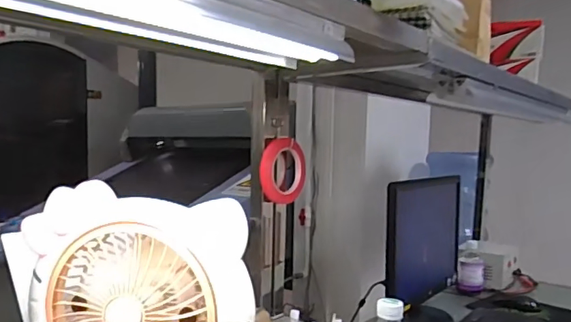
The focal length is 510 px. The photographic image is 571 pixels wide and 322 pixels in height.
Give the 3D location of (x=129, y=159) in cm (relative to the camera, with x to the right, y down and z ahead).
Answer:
(-80.8, -0.2, 259.7)

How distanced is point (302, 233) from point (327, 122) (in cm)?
43.7

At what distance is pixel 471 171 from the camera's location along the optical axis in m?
1.799

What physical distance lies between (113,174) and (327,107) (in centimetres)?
126.7

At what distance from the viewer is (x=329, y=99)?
75.40 inches

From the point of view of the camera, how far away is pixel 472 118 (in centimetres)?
180.4

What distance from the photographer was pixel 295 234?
200.0cm

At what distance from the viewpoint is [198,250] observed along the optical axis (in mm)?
529

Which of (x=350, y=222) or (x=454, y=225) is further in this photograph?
(x=350, y=222)

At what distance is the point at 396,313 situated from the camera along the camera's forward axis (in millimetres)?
641

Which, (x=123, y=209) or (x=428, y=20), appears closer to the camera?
(x=123, y=209)

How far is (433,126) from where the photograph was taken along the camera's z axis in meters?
2.120

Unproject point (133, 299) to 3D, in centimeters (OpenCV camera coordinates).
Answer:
(-16.2, 14.7, 52.0)

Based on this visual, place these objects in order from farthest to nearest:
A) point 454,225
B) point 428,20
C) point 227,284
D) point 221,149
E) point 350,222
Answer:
1. point 221,149
2. point 350,222
3. point 454,225
4. point 428,20
5. point 227,284

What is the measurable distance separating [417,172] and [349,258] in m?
0.450

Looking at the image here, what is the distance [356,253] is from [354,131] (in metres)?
0.448

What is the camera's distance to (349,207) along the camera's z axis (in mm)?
1894

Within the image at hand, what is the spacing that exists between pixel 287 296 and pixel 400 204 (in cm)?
99.6

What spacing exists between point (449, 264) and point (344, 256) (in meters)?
0.577

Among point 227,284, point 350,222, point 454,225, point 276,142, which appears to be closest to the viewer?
point 227,284

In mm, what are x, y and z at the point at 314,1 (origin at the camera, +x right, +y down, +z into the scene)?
(28, -158, 532)

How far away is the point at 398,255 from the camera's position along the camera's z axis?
3.785 feet

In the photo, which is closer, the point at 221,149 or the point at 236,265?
the point at 236,265
